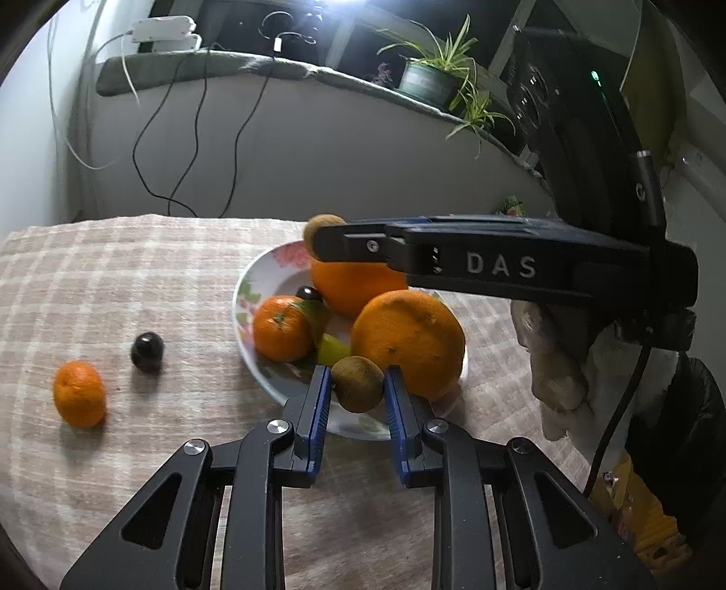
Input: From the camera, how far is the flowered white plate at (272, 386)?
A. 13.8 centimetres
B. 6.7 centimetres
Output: A
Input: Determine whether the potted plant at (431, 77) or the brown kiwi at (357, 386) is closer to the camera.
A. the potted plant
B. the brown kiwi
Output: B
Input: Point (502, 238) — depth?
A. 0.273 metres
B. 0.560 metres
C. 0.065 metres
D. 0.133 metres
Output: C
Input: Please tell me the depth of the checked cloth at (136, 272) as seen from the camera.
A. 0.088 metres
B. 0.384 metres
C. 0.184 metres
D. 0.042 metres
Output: C
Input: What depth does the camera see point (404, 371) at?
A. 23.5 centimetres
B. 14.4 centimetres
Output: B
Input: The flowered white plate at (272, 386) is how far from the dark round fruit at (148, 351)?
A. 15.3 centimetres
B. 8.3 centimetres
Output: B
